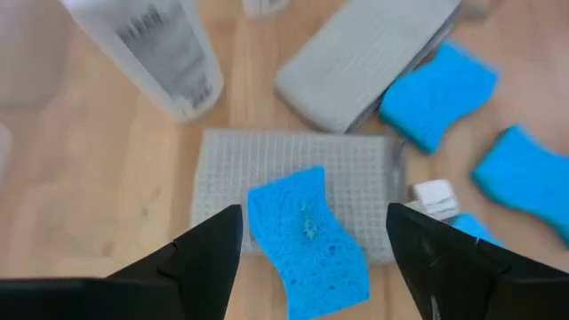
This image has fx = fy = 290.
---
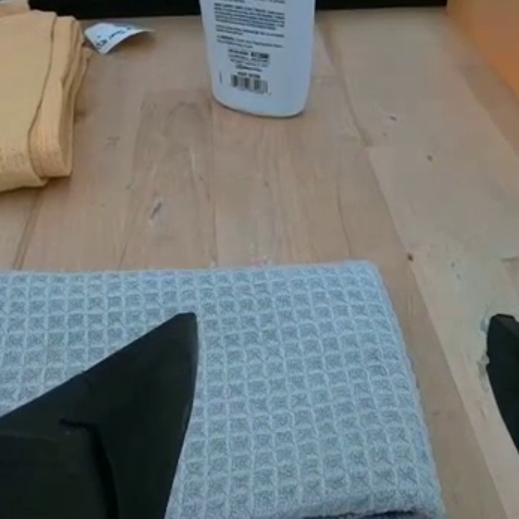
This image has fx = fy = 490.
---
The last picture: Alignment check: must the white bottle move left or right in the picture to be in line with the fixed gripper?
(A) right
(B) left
A
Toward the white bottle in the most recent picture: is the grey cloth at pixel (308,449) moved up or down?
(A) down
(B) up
B
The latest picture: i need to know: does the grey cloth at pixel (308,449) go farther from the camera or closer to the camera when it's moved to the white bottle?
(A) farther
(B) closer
A
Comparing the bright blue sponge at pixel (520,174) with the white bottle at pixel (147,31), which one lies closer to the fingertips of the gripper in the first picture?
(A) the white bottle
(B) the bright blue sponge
A
